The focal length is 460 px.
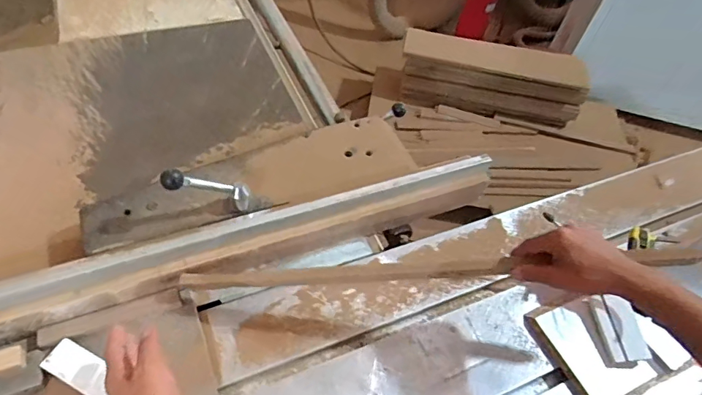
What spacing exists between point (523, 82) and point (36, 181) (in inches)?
68.68

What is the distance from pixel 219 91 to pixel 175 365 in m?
0.567

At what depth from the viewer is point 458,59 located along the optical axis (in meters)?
1.861

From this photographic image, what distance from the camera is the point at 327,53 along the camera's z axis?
2308mm

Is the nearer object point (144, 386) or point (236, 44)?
point (144, 386)

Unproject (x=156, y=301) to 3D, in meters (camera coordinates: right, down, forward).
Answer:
(-0.264, 0.140, 0.622)

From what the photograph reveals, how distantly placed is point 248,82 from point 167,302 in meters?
0.523

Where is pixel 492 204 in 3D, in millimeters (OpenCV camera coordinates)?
(529, 26, 1716)

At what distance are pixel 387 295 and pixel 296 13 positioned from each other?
213.4cm

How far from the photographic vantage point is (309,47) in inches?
90.92

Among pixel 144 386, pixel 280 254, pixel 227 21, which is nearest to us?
pixel 144 386

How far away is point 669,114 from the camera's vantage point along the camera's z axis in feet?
7.428

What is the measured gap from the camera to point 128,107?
34.60 inches

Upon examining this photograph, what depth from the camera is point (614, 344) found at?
64.6 cm

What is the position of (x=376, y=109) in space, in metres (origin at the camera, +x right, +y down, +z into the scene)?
(0.122, -0.425, 2.213)

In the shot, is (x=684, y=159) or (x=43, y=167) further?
(x=684, y=159)

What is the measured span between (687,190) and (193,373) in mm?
940

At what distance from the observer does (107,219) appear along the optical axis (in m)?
0.658

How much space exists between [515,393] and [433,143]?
138.5 cm

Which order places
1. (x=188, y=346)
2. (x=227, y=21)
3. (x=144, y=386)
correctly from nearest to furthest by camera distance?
(x=144, y=386) < (x=188, y=346) < (x=227, y=21)

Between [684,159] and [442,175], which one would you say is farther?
[684,159]

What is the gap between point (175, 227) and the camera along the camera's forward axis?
67.0cm

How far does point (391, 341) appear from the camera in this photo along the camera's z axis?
25.47 inches
